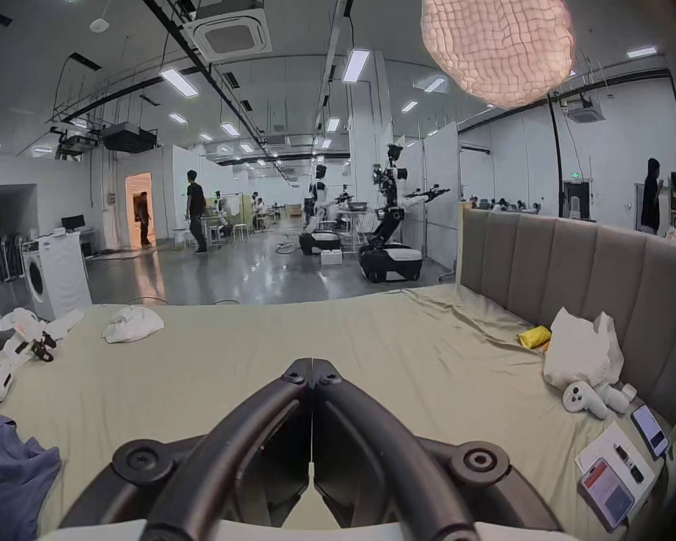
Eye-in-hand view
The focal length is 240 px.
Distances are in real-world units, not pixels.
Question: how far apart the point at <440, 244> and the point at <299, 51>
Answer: Best guess: 559.1 cm.

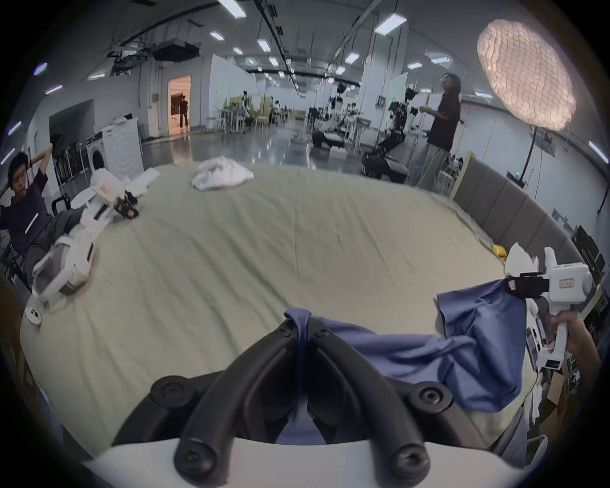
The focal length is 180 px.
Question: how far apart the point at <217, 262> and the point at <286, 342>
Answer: Best guess: 29.1 cm.

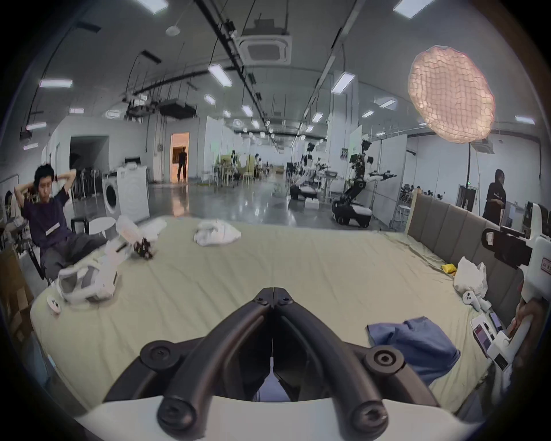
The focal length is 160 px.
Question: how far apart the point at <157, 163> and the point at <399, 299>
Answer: Best guess: 802.6 cm.

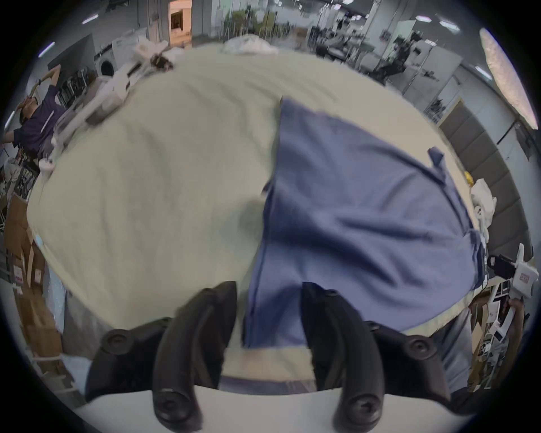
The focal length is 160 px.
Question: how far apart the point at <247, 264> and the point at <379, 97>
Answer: Best guess: 71.0 cm.

